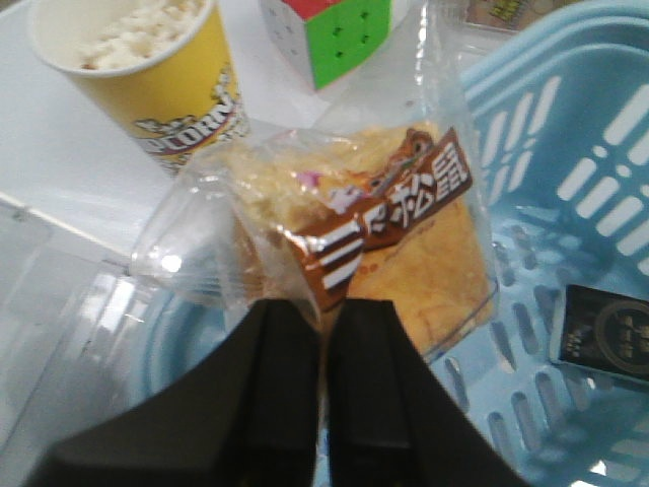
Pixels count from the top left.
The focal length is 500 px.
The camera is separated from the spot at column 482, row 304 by 162 millimetres.
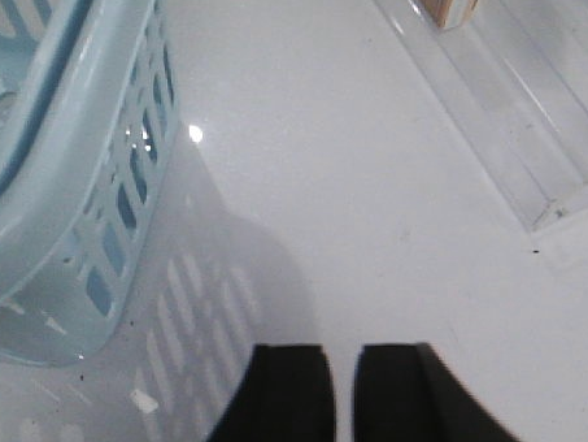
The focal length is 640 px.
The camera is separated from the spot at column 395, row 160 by 369 millimetres.
